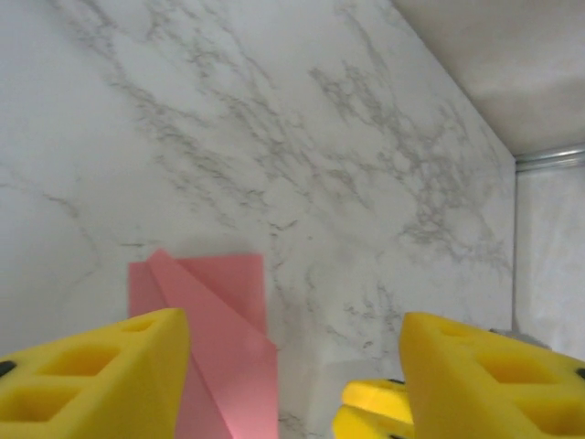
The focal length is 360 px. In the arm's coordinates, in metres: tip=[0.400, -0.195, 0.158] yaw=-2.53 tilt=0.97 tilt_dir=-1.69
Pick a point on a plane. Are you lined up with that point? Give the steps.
Plane: at (215, 338)
Going straight down, the gripper lands at: (115, 295)
Gap right in the picture ≈ 0.063 m
Gap up in the picture ≈ -0.029 m
Picture right, in the arm's axes = (cos(yaw), sin(yaw)) = (cos(-2.53), sin(-2.53)) = (-0.819, -0.574)
Picture up, in the arm's axes = (-sin(yaw), cos(yaw)) = (0.574, -0.819)
Move = gap right × picture right + gap up × picture up = 0.063 × (-0.819, -0.574) + (-0.029) × (0.574, -0.819) = (-0.068, -0.012) m
Target = tip + move = (0.400, -0.195) + (-0.068, -0.012) = (0.332, -0.207) m
Distance to move = √((-0.068)² + (-0.012)²) = 0.069 m
Lined up (within 0.02 m)? 0.069 ≥ 0.02, so no
